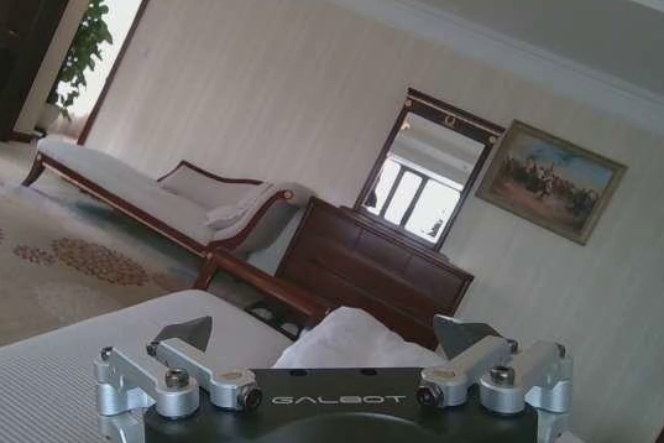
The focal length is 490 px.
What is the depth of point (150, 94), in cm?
395.5
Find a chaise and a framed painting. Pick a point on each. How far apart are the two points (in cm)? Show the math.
Chaise: at (203, 198), depth ≈ 371.6 cm
Framed painting: at (540, 177), depth ≈ 332.6 cm
Difference in the image plane ≈ 238.7 cm
Depth difference = 371.6 − 332.6 = 39.0 cm
Total distance = √(difference in the image plane² + depth difference²) = √(238.7² + 39.0²) = 241.9 cm
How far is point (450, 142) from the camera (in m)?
3.437
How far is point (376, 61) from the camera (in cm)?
359.2
